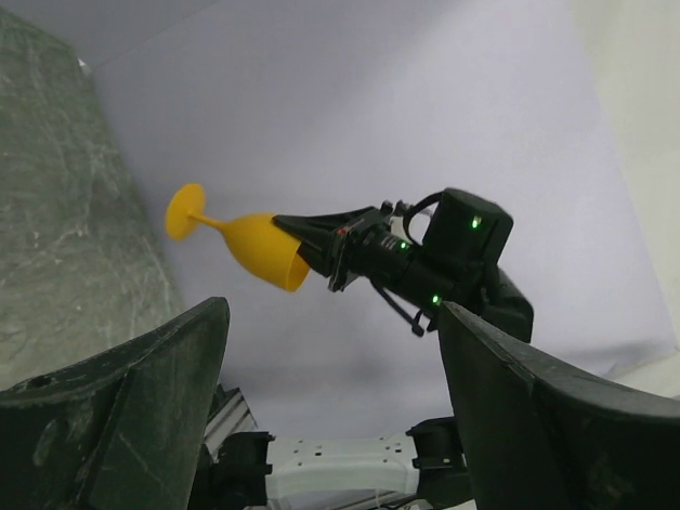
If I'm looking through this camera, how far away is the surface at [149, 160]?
0.842 m.
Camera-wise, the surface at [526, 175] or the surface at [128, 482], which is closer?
The surface at [128, 482].
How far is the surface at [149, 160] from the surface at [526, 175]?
0.731 m.
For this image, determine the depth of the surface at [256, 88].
0.810 m.
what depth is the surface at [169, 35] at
0.822 m.
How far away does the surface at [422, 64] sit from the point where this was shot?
0.781 m.
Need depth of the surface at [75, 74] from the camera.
0.768 m.
